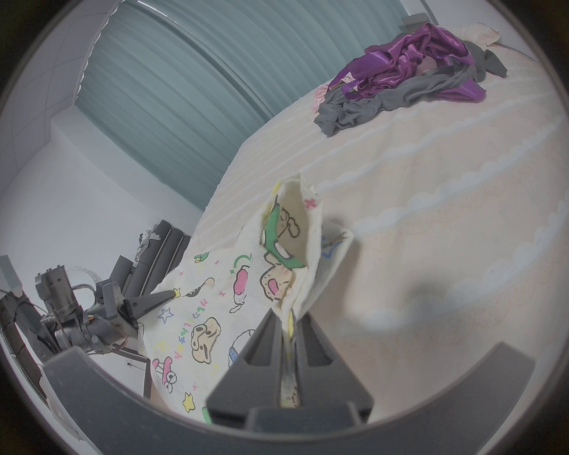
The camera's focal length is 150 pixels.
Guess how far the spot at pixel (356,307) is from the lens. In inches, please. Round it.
4 inches
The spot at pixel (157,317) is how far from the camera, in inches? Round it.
6 inches
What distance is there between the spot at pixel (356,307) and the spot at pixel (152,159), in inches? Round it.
92 inches
